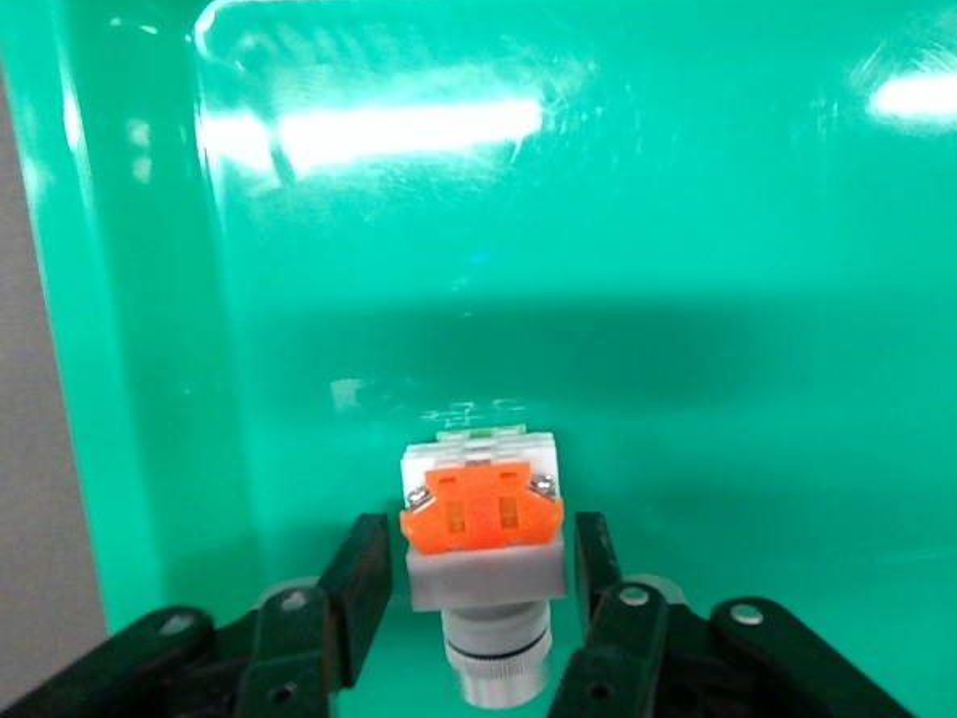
Operator: What's the straight-line gap from fingertip to the green tray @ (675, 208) in cm? Roughly is fine. Don't use digits.
Robot: Eleven centimetres.
